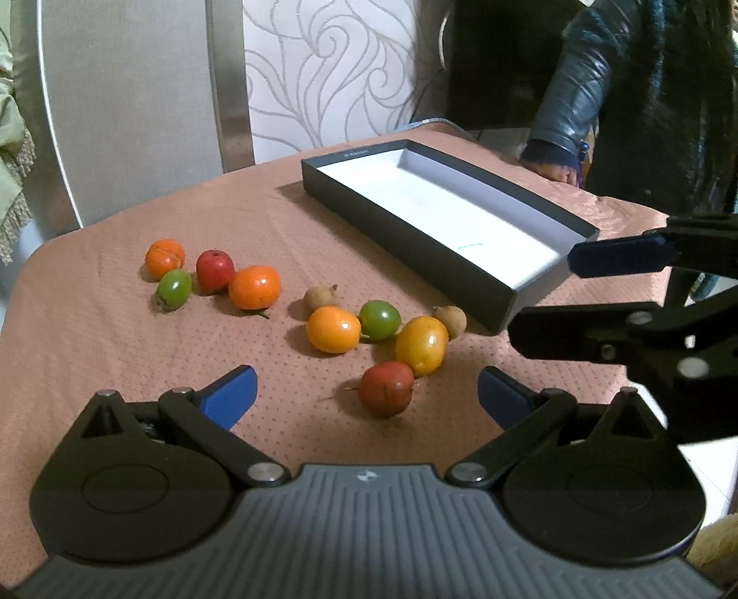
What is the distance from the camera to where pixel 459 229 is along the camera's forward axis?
350 millimetres

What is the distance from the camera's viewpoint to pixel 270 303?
0.805 feet

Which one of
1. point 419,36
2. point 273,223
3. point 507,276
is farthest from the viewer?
point 419,36

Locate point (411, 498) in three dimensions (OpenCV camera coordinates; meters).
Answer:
(0.007, 0.035, 0.051)

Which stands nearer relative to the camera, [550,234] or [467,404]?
[467,404]

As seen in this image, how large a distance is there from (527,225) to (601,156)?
0.459m

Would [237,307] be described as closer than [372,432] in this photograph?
No

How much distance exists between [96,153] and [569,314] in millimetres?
615

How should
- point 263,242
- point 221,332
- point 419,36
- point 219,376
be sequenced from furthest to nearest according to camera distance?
1. point 419,36
2. point 263,242
3. point 221,332
4. point 219,376

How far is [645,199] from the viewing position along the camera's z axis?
0.541 metres

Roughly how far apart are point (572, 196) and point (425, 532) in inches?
21.54

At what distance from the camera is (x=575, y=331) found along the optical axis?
0.104 m

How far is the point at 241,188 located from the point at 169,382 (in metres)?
0.314

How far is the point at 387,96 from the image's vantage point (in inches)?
27.79

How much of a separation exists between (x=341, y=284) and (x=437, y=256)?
80 millimetres

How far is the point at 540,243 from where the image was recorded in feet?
1.115

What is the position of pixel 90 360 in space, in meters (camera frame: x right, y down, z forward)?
(-0.219, 0.056, 0.201)

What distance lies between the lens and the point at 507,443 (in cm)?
7.0

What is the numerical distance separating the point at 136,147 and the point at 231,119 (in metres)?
0.167

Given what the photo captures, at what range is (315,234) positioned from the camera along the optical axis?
33.8cm

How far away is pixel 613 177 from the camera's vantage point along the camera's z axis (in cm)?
58.2

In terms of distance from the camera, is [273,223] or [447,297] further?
[273,223]

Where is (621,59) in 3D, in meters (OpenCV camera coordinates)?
(0.479, -0.439, 0.408)
